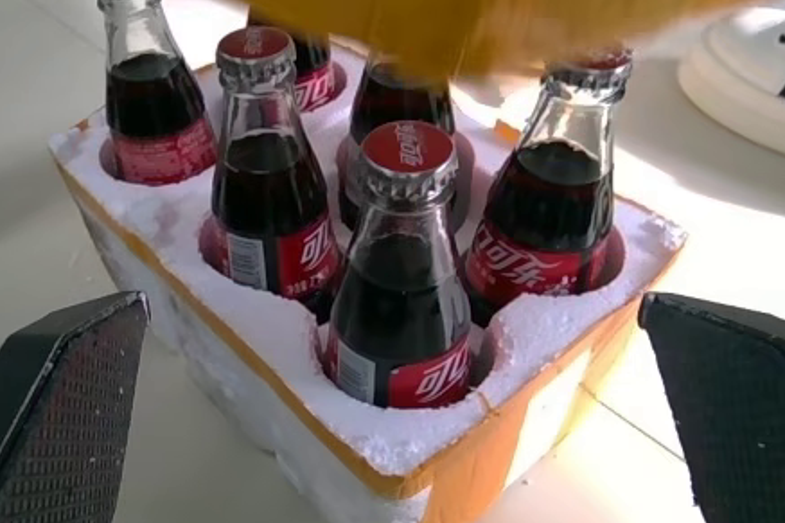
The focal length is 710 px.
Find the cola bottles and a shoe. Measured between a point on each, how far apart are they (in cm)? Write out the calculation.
Cola bottles: pixel (405, 268), depth: about 20.0 cm
Shoe: pixel (784, 69), depth: about 41.7 cm
Gap across the image: about 28.6 cm
Depth gap = 41.7 - 20.0 = 21.7 cm
Total distance = sqrt(gap across the image^2 + depth gap^2) = sqrt(28.6^2 + 21.7^2) = 35.9 cm
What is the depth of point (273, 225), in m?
0.259
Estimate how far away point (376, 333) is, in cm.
21.1
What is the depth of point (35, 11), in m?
0.652
